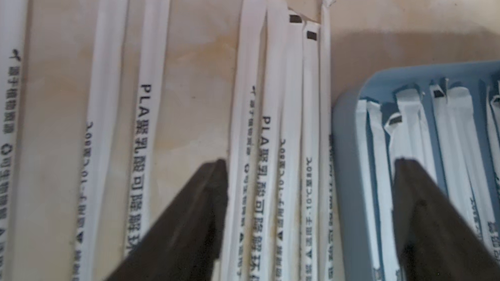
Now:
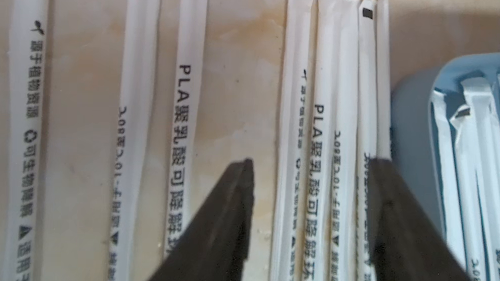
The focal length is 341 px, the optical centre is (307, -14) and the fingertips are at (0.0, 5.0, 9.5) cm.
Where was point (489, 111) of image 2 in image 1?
[419, 117]
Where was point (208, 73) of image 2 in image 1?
[167, 91]
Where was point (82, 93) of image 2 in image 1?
[54, 111]
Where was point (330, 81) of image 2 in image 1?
[277, 96]
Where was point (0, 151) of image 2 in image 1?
out of view
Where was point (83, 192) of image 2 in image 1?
[52, 197]
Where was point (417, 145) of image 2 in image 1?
[350, 150]
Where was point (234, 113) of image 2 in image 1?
[190, 125]
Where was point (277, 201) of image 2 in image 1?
[227, 202]
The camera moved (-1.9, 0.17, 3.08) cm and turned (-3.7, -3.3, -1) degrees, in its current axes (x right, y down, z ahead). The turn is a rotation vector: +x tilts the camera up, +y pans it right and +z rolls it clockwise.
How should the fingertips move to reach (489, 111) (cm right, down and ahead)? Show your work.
Same point in image 1: (419, 117)
Lens distortion: small
Corrected for the turn = (419, 117) rotated by (3.7, 3.3, 1) degrees = (436, 97)
Parallax in x = 436 - 489 = -53 px
Pixels from centre = 436 - 307 = 129 px
Depth = (focal length * move right - pixels from centre * move ahead) / parallax = (341 * (-1.9) - 129 * 3.08) / (-53) = (-647.9 - 397.32) / (-53) = -1045.22 / (-53) = 19.7 cm
Right of the camera ≈ 10.6 cm
Down from the camera ≈ 6.7 cm
Offset = (right, down, depth) - fingertips = (10.6, 6.7, 19.7) - (0.0, 5.0, 9.5) = (10.6, 1.7, 10.2) cm
Between the fingers? no
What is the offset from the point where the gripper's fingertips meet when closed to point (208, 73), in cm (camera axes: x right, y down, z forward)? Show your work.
Same point in image 1: (167, 91)
Lens distortion: small
Corrected for the turn = (167, 91) rotated by (3.7, 3.3, 1) degrees = (190, 63)
Parallax in x = 190 - 208 = -18 px
Pixels from centre = 190 - 307 = -117 px
Depth = (focal length * move right - pixels from centre * move ahead) / parallax = (341 * (-1.9) - (-117) * 3.08) / (-18) = (-647.9 - (-360.36)) / (-18) = -287.54 / (-18) = 16.0 cm
Right of the camera ≈ -4.7 cm
Down from the camera ≈ 3.8 cm
Offset = (right, down, depth) - fingertips = (-4.7, 3.8, 16.0) - (0.0, 5.0, 9.5) = (-4.7, -1.2, 6.5) cm
Between the fingers? no
